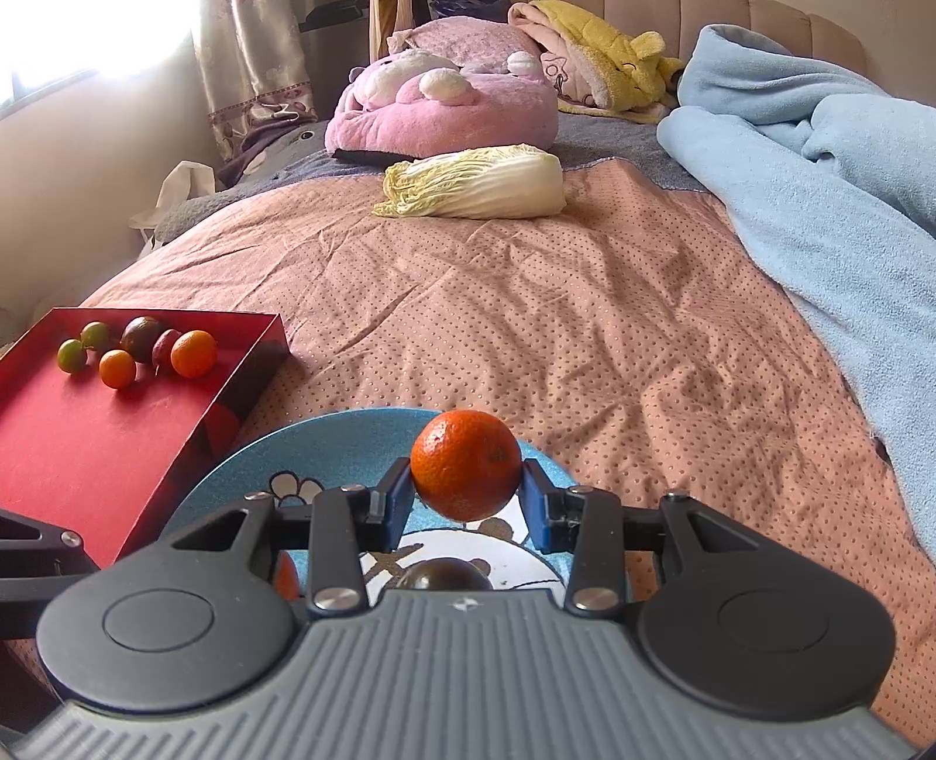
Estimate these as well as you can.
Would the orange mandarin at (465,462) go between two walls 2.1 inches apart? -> yep
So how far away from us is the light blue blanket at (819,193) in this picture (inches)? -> ~9.9 inches
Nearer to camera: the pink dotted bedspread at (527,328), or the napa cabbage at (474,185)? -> the pink dotted bedspread
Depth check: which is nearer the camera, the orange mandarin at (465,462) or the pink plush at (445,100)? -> the orange mandarin
